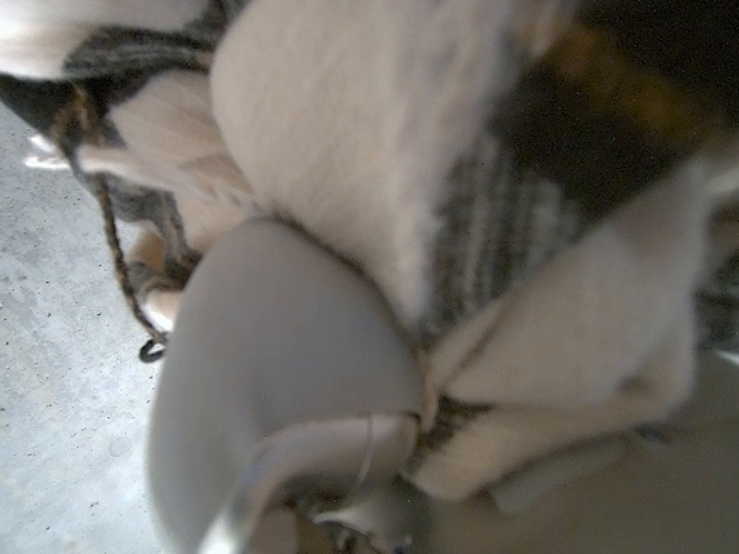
Query: depth of the spot at pixel column 91, row 246
Result: About 663 millimetres
Query: Distance between the spot at pixel column 139, row 371 and the spot at pixel column 108, row 471 please
Result: About 236 millimetres
Query: How far off is the spot at pixel column 82, row 288 from the spot at pixel column 91, row 246?
Result: About 82 millimetres
Query: How far are the spot at pixel column 139, row 382 and the spot at pixel column 94, row 433 from each other?
Result: About 134 millimetres
Query: For this image, determine the depth of the spot at pixel column 82, row 288.
Result: About 663 millimetres
Query: In this picture, how far from the camera is the spot at pixel column 139, row 371?
Result: About 756 millimetres
Query: Tell me the distance from the viewpoint to the spot at pixel column 139, row 382.
Result: About 759 millimetres
Query: I'd like the distance from the camera to the spot at pixel column 108, row 471.
Result: About 748 millimetres
